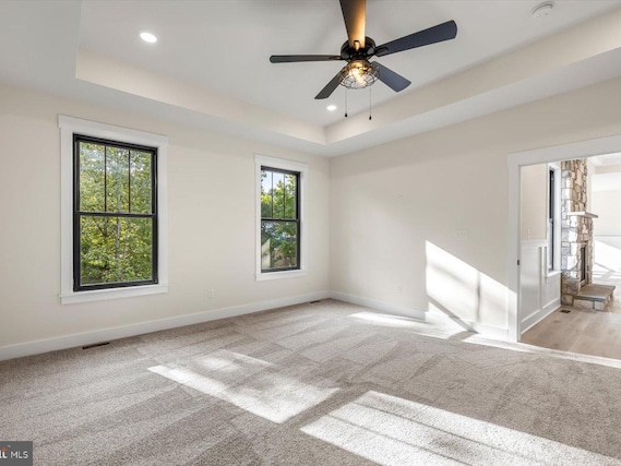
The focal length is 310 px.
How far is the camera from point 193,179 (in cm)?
439

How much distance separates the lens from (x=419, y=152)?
471cm

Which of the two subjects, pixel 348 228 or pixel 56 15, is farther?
pixel 348 228

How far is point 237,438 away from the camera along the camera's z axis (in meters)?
1.96

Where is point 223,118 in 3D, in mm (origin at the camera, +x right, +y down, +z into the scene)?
(-1151, -1507, 4083)

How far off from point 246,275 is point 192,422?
293cm

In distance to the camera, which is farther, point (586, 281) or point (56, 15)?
point (586, 281)

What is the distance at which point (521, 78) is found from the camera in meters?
3.08

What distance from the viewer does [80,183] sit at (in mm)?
3583

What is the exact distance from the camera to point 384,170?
5204 mm

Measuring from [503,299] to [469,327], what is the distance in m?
0.61

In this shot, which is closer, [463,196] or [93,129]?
[93,129]

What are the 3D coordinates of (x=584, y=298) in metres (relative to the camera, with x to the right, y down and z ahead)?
(4.62, 1.11, 5.33)

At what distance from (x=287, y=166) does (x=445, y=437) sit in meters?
4.46

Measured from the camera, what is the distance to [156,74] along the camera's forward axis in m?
3.53

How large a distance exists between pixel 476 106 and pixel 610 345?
3137 millimetres

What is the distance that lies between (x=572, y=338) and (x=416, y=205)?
8.24 feet

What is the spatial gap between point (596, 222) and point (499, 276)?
9683mm

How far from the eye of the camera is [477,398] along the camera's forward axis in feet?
8.04

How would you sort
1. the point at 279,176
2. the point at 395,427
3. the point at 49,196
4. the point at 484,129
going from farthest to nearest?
the point at 279,176 → the point at 484,129 → the point at 49,196 → the point at 395,427

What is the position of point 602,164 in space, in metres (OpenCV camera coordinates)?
(7.55, -1.78, 8.14)

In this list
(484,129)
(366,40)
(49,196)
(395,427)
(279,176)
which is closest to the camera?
(395,427)

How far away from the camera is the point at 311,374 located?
112 inches
